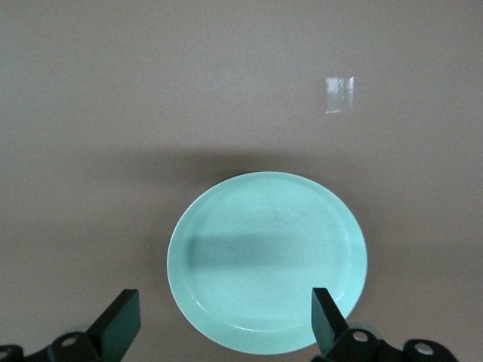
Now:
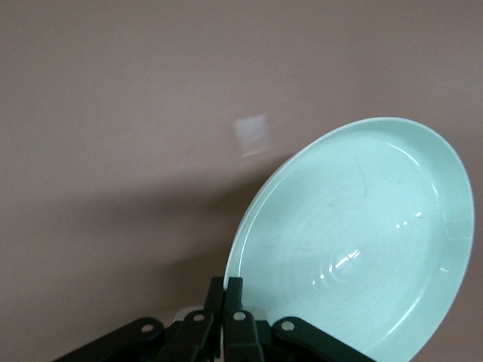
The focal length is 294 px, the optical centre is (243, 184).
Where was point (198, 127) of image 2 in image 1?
[293, 76]
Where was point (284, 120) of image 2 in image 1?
[374, 86]
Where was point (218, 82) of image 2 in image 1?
[322, 38]
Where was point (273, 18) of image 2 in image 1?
out of view
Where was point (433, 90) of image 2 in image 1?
out of view
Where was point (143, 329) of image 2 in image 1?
on the gripper
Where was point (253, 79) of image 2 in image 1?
[356, 41]
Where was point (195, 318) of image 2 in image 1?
on the gripper
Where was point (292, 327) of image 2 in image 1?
on the gripper
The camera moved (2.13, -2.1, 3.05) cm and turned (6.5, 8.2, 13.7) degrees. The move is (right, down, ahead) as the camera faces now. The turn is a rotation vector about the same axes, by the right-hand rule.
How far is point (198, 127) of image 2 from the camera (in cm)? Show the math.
In image 1: (293, 76)
Lens distortion: small
With the camera's turn undone = (293, 76) rotated by (-6.5, -8.2, -13.7) degrees = (228, 110)
Parallax in x = 228 - 198 = 30 px
Pixels from centre = 228 - 243 = -15 px
Depth = (focal length * move right - pixels from centre * move ahead) / parallax = (294 * 2.13 - (-15) * 3.05) / 30 = (626.22 - (-45.75)) / 30 = 671.97 / 30 = 22.4 cm
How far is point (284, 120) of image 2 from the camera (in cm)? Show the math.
In image 1: (374, 86)
Lens distortion: small
With the camera's turn undone = (374, 86) rotated by (-6.5, -8.2, -13.7) degrees = (303, 104)
Parallax in x = 303 - 284 = 19 px
Pixels from centre = 303 - 243 = 60 px
Depth = (focal length * move right - pixels from centre * move ahead) / parallax = (294 * 2.13 - 60 * 3.05) / 19 = (626.22 - 183) / 19 = 443.22 / 19 = 23.3 cm
